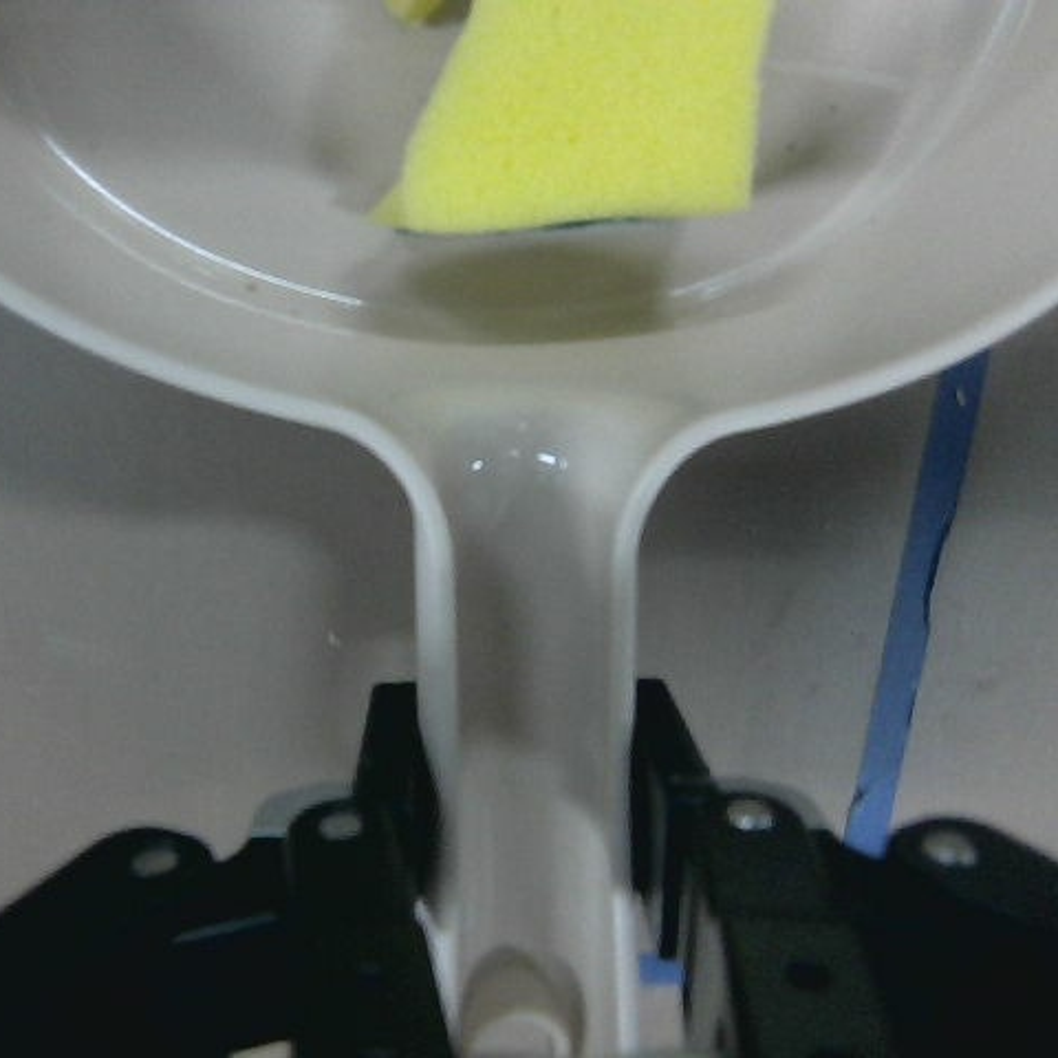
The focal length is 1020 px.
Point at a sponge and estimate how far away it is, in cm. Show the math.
Location: (571, 111)
Endpoints: (422, 116), (757, 116)
Apparent span = 757 - 422 = 335 px
Physical span ~ 5.6 cm
Distance = focal length * physical span / apparent span = 1020 * 5.6 / 335 = 17.1 cm
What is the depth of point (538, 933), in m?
0.137
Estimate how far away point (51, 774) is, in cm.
22.1
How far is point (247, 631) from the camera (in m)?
0.217
